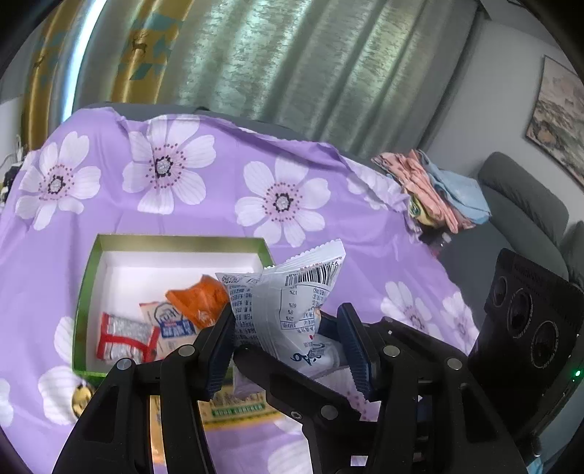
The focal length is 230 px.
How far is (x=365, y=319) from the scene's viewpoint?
0.40 m

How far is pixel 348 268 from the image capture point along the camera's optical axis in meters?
0.50

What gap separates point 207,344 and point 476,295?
2.747 ft

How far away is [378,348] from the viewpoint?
0.271ft

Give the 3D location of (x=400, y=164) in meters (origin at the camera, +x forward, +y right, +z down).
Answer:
(0.697, 0.398, -0.304)

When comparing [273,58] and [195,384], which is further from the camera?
[273,58]

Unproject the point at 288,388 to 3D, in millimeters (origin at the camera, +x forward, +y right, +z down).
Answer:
(78, 0, 56)

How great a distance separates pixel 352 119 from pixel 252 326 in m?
1.12

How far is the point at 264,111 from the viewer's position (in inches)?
31.35

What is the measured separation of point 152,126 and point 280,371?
1.631ft

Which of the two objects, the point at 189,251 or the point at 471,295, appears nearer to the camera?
the point at 189,251

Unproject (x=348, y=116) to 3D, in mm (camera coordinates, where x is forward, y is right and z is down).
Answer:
(934, 286, -645)

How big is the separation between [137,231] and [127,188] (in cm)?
13.1

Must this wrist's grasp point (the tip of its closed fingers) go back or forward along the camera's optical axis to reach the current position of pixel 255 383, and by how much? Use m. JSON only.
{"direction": "back", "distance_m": 0.033}

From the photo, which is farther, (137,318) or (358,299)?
(358,299)

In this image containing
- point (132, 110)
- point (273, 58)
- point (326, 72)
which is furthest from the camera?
point (326, 72)

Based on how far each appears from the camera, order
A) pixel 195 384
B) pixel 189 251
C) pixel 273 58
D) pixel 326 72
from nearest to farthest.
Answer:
pixel 195 384, pixel 189 251, pixel 273 58, pixel 326 72

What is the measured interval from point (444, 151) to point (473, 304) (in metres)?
0.99

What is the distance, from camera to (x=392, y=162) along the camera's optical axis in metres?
0.72

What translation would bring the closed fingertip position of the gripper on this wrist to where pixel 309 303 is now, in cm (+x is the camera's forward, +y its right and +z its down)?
(-2.8, 0.9, -0.9)

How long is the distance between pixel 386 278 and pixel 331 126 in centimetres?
79.4

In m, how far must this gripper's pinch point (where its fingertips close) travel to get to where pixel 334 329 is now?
0.03

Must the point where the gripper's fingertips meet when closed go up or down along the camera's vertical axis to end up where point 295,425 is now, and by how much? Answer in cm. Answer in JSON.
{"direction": "down", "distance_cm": 18.4}

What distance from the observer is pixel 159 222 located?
40.9 cm

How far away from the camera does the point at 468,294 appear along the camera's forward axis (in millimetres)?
581

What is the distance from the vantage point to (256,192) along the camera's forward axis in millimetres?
513

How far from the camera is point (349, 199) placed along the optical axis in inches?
22.81
